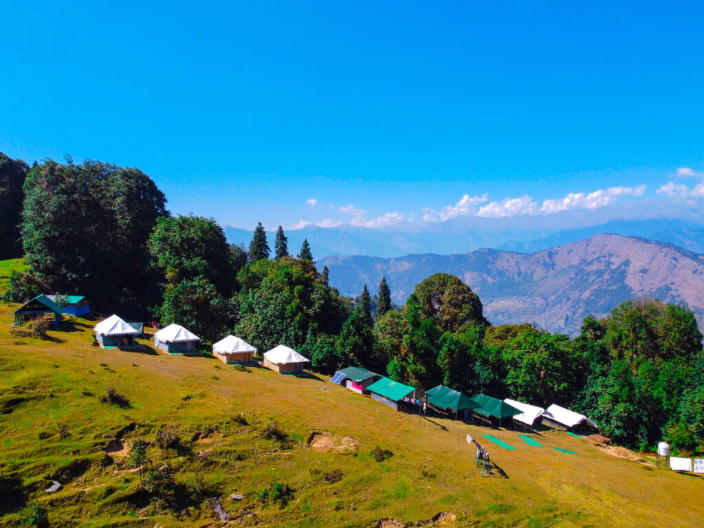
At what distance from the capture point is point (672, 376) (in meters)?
42.8

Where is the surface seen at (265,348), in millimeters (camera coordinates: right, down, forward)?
(-11234, 10965, 50094)

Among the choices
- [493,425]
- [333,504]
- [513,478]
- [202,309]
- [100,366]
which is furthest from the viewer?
[202,309]

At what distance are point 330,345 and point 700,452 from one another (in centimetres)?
3819

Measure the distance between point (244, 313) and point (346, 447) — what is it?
109 ft

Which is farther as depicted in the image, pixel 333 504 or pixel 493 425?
pixel 493 425

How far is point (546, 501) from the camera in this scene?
2217cm

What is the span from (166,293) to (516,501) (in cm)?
4438

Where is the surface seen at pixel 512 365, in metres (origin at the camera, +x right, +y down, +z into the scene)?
(20.08, 12.68, 48.12)

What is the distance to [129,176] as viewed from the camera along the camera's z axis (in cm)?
6272

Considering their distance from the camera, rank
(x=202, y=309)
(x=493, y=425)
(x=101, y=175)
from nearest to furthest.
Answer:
(x=493, y=425) < (x=202, y=309) < (x=101, y=175)

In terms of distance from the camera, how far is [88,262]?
169 feet

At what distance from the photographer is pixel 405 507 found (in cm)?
1994

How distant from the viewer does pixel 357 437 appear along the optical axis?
26.6 metres

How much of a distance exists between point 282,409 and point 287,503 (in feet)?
32.3

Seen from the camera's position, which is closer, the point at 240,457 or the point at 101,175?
the point at 240,457

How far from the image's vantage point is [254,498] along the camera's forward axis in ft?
62.2

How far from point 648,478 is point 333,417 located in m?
24.0

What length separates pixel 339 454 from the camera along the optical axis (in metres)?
24.0

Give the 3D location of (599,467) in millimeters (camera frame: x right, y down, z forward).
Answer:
(19174, 15717, 29766)

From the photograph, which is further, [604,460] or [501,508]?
[604,460]

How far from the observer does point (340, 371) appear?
44.2 m

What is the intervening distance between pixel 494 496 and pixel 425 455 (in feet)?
16.9
